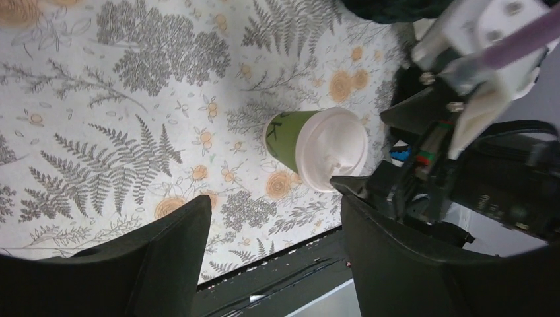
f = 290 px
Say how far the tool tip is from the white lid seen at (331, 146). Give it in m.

0.149

